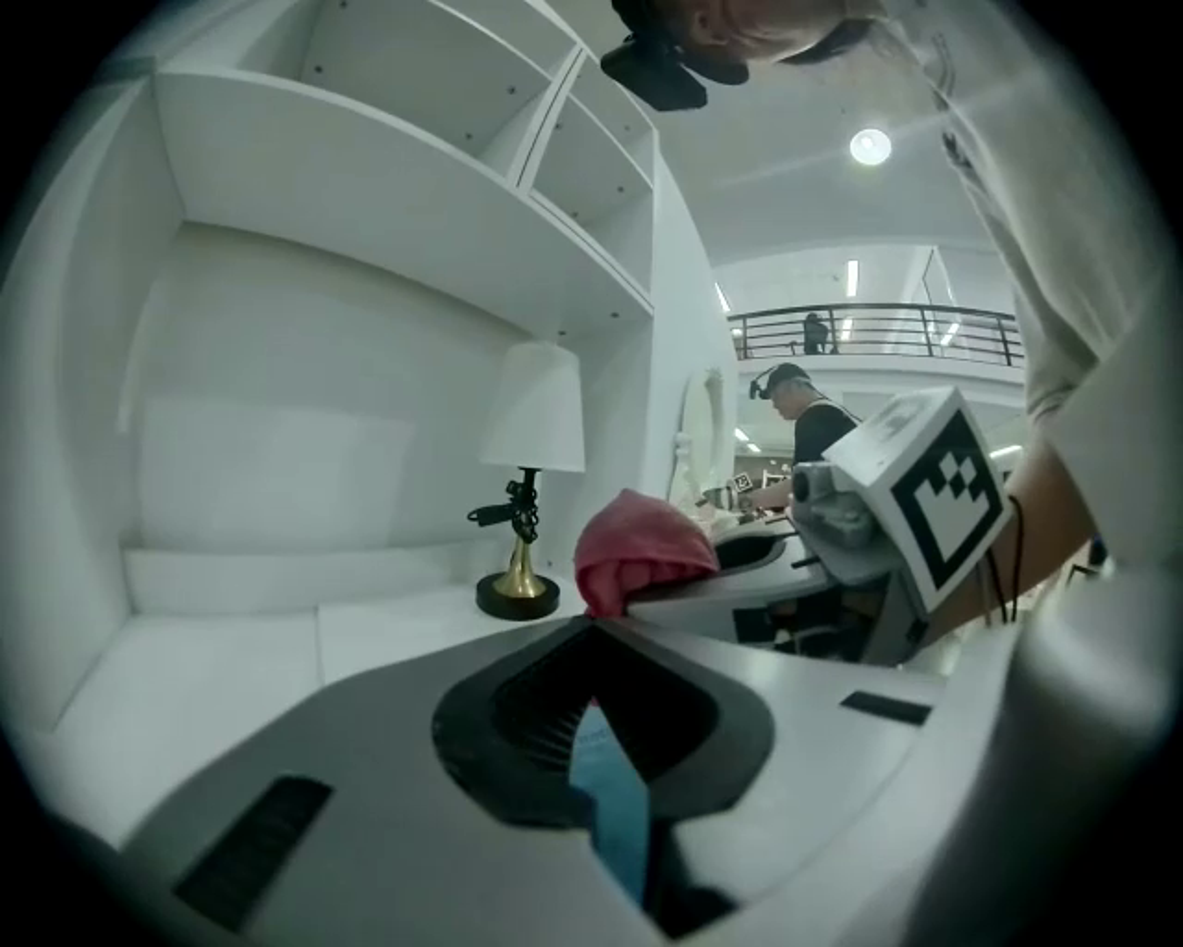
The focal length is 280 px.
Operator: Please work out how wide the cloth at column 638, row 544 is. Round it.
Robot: 3 in
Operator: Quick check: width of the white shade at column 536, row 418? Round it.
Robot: 5 in
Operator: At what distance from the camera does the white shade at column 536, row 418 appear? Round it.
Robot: 13 in
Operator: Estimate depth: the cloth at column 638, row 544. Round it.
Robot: 5 in
